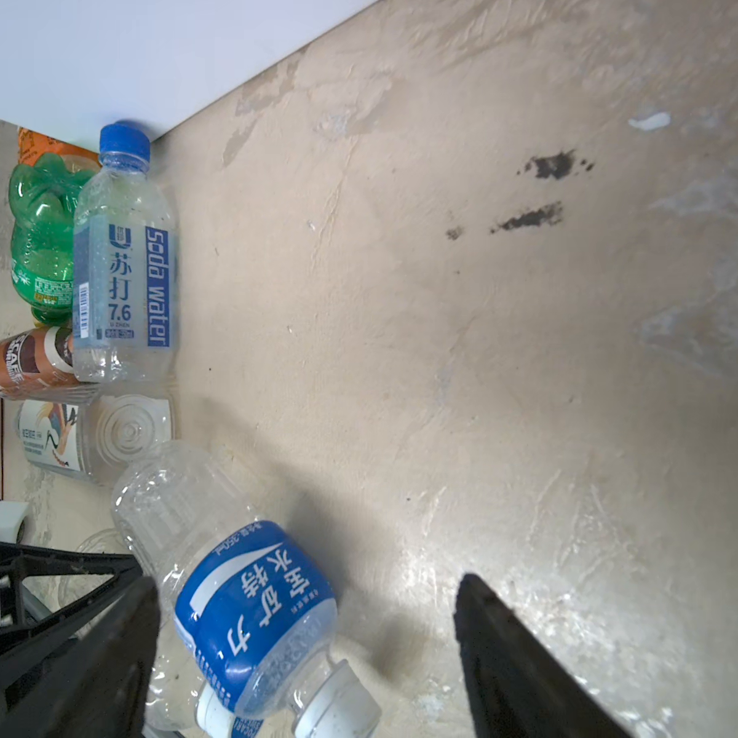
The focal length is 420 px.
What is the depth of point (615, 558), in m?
0.14
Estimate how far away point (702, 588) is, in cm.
12.5
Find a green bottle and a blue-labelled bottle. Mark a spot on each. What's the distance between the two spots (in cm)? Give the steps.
Green bottle: at (44, 186), depth: about 28.7 cm
Blue-labelled bottle: at (249, 601), depth: about 16.6 cm
Gap in the image plane: about 25.9 cm
Depth gap = 28.7 - 16.6 = 12.1 cm
Straight-line distance = sqrt(gap in the image plane^2 + depth gap^2) = sqrt(25.9^2 + 12.1^2) = 28.6 cm
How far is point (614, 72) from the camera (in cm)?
14.0
